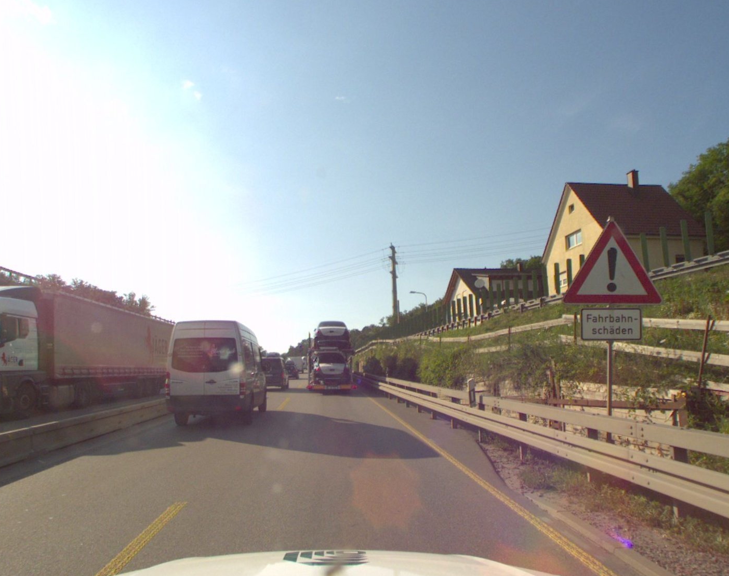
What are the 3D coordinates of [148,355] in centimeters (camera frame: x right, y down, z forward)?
(-1088, 332, 2404)

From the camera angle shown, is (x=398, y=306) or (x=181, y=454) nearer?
(x=181, y=454)

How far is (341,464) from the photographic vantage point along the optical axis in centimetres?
748

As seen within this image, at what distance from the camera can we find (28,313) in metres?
14.3

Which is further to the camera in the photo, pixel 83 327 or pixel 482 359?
pixel 83 327

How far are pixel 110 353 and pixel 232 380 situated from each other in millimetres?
11643

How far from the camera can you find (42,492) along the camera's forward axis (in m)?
5.57

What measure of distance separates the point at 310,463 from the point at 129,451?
12.0 feet

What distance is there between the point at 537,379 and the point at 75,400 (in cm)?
1517

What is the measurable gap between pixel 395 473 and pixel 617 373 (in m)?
4.60

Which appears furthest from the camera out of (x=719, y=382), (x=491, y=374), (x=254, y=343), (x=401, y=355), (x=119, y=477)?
(x=401, y=355)

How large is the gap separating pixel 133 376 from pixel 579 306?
67.8 ft

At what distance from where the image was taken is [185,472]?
6621mm

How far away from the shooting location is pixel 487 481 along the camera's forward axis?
646 centimetres

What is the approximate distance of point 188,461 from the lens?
747 cm

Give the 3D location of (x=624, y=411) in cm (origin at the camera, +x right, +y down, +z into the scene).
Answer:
(433, 209, 877)

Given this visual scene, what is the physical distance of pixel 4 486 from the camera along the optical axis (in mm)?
5742

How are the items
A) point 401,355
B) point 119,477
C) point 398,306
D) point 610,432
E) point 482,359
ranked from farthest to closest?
1. point 398,306
2. point 401,355
3. point 482,359
4. point 119,477
5. point 610,432

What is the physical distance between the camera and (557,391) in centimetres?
1091

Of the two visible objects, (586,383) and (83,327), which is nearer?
(586,383)

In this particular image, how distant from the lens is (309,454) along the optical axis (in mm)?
8247

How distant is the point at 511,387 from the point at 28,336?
13.9m

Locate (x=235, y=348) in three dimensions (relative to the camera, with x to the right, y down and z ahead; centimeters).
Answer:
(-300, 137, 1117)
